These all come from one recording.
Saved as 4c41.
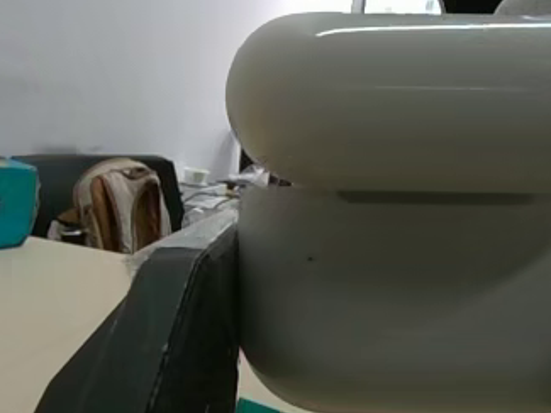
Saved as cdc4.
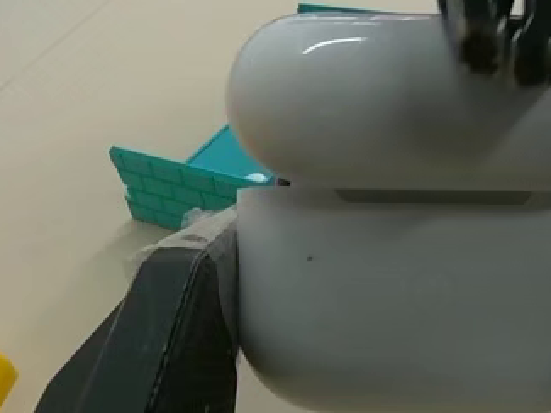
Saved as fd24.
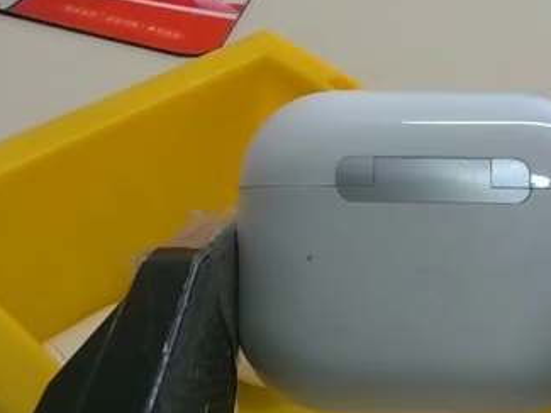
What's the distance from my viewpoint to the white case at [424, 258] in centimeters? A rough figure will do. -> Approximately 9 centimetres
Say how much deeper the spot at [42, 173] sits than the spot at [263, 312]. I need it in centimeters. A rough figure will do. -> Approximately 8 centimetres
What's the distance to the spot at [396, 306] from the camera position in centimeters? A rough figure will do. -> Approximately 9 centimetres
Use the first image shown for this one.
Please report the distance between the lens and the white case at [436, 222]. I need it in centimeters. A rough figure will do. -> Approximately 8 centimetres
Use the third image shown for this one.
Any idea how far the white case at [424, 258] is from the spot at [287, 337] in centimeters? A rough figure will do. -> Approximately 2 centimetres
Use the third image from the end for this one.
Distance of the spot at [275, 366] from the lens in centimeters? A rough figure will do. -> Approximately 9 centimetres
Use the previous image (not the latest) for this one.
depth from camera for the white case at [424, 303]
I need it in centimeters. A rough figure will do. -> Approximately 8 centimetres
